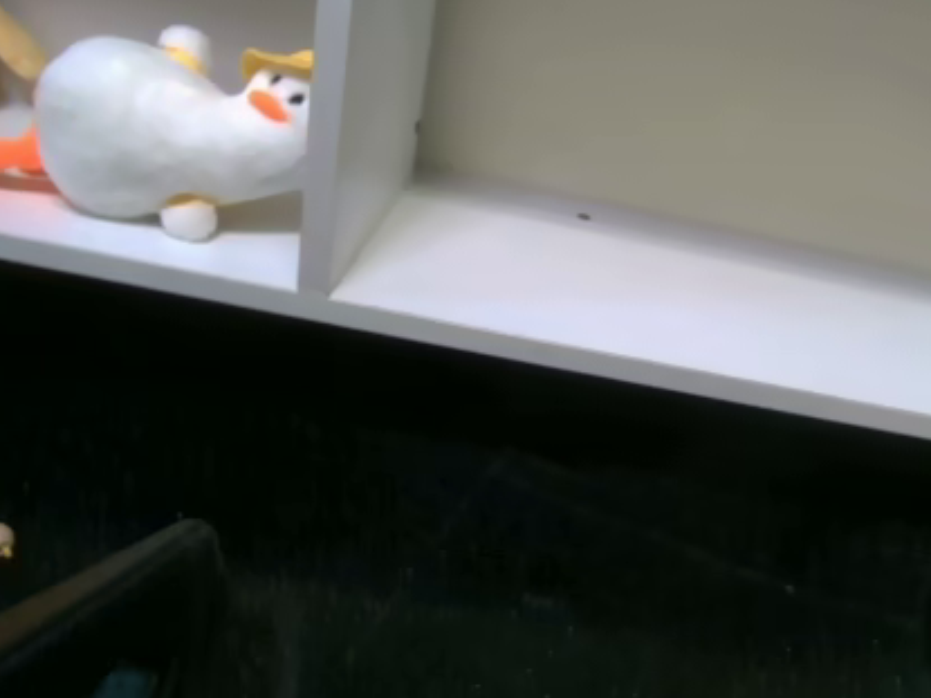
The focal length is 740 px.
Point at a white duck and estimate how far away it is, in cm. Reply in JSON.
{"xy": [153, 147], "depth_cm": 28.6}
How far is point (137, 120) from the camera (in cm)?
28.5
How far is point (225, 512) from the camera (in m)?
0.319
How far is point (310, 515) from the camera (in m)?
0.328
